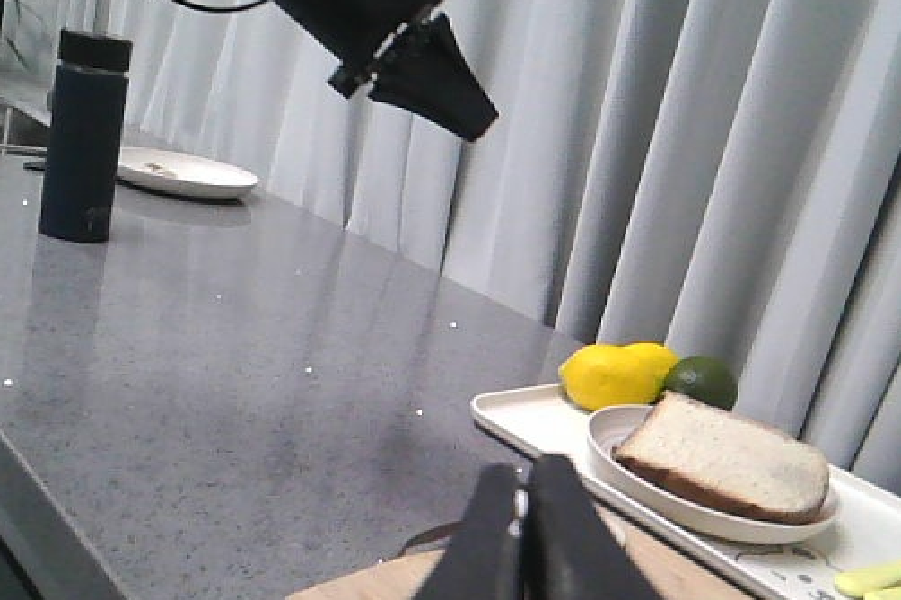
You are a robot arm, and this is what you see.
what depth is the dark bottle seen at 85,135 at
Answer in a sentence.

The dark bottle seen at 85,135 lies at roughly 91.7 centimetres from the camera.

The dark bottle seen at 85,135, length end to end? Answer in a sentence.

The longest visible dimension of the dark bottle seen at 85,135 is 21.5 centimetres.

